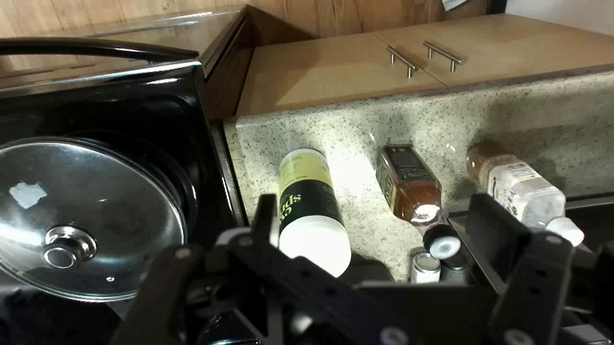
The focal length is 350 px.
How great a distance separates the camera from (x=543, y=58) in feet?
2.027

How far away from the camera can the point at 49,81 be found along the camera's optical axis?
1.549ft

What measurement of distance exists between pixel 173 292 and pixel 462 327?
2.83 inches

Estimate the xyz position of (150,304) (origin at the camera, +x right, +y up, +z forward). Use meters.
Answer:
(-0.039, -0.033, 0.087)

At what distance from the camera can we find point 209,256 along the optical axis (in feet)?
0.380

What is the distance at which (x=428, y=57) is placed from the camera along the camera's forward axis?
0.698 metres

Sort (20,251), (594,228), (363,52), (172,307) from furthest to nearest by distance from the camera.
(363,52) > (594,228) > (20,251) > (172,307)

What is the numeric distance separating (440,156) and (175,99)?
0.427 m

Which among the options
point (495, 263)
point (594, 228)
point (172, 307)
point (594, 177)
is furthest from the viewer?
point (594, 177)

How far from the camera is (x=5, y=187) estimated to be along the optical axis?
0.454 m

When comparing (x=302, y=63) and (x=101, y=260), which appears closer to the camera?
(x=101, y=260)

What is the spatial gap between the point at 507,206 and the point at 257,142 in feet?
1.238

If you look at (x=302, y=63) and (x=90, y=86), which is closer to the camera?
(x=90, y=86)

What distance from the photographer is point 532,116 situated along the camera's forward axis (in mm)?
574

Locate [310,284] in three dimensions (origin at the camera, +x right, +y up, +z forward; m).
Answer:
(0.000, -0.028, 0.088)

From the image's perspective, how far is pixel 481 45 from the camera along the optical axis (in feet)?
2.393

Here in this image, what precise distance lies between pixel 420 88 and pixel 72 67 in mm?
524

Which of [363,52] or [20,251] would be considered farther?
[363,52]

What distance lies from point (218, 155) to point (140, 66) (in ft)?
0.506

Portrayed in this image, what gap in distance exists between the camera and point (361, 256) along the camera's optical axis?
699 mm

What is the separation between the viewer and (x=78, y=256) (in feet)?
1.563

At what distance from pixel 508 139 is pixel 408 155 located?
190 millimetres

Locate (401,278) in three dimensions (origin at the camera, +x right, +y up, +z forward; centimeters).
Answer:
(19.5, -22.1, 74.1)
